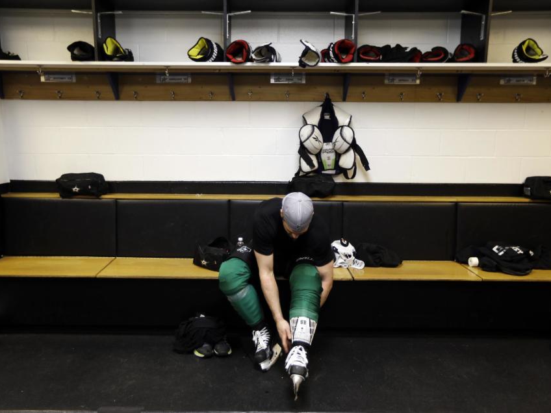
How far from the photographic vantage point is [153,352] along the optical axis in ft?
7.92

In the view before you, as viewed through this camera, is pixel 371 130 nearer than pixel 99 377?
No

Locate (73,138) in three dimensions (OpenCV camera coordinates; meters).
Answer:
(-1.57, -0.53, 3.12)

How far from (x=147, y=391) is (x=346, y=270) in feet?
4.50

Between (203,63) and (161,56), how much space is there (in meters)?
0.57

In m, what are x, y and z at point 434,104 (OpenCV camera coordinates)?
(1.21, -0.78, 3.12)

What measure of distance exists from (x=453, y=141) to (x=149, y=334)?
263 cm

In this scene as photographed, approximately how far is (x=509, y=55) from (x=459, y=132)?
2.12ft

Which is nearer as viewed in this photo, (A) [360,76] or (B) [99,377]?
(B) [99,377]

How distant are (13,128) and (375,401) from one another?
3.14 m

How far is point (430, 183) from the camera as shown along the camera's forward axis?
3.19 m

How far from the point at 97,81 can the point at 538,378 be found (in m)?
3.42

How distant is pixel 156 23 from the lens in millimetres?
3000

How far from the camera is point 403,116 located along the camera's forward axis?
3129 mm

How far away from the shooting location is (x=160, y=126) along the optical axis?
3125 mm

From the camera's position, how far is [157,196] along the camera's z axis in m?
3.02

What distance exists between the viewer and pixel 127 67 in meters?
2.72

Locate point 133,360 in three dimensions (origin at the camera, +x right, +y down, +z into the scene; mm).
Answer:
(-818, 885, 2322)

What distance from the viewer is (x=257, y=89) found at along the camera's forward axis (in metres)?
3.05

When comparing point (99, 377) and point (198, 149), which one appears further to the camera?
point (198, 149)

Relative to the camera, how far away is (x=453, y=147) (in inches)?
125
